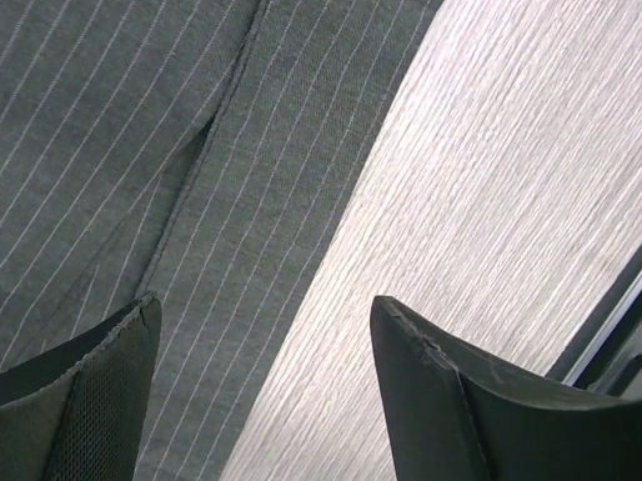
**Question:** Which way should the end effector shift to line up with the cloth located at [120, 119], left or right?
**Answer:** left

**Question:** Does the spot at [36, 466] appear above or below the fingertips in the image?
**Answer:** below

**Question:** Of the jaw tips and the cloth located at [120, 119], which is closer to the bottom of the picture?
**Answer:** the jaw tips

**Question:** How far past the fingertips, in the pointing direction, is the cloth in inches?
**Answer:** 4.0 inches

